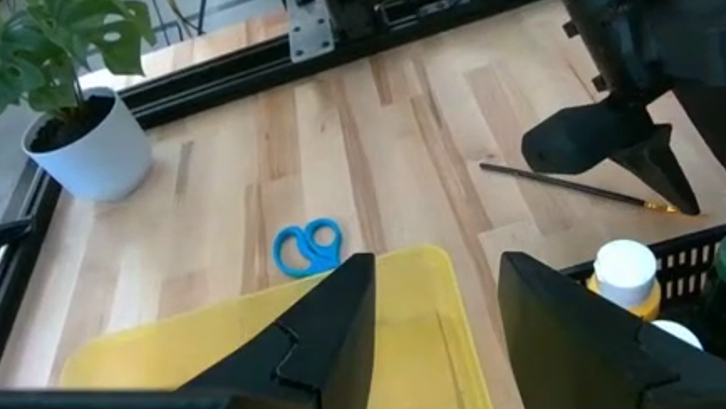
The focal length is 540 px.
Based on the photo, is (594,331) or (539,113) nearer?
(594,331)

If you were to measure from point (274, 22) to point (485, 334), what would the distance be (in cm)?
51.4

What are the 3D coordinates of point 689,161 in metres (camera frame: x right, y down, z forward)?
(0.246, -0.032, 0.393)

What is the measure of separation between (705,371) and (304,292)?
0.301 meters

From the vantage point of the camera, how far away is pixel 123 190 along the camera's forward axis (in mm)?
555

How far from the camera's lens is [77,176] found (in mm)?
521

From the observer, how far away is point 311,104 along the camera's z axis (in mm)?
575

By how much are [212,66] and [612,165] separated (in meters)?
0.459

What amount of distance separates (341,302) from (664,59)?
0.943 feet

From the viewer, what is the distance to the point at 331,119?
549 mm

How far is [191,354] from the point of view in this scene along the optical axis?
1.216 ft

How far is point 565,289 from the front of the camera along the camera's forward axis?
8.6 centimetres

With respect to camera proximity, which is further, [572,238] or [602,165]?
[602,165]

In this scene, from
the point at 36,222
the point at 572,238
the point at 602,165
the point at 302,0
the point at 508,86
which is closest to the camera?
the point at 572,238

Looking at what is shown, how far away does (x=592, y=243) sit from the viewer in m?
0.375

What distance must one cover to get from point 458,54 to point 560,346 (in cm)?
51.8

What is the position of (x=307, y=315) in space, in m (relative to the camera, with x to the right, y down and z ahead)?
(-0.008, 0.016, 0.077)

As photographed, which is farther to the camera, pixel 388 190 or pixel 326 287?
pixel 388 190

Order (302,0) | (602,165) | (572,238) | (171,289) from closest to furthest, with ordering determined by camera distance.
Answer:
(572,238) → (602,165) → (171,289) → (302,0)

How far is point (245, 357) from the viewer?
0.066 metres

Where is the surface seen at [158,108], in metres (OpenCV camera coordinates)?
(-0.231, -0.110, 0.622)

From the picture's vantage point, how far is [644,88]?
0.305 meters

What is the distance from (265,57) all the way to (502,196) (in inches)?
13.82
